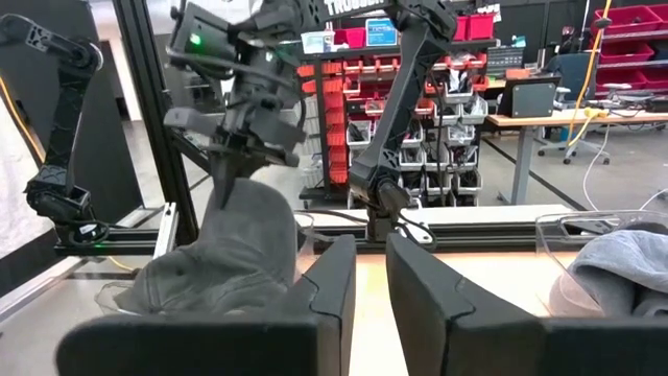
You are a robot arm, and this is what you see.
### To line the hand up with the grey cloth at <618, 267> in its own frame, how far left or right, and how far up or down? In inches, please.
Move the gripper 8.6 in right and 3.8 in down.

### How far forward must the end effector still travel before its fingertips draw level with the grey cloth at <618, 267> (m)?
Still 0.131 m.

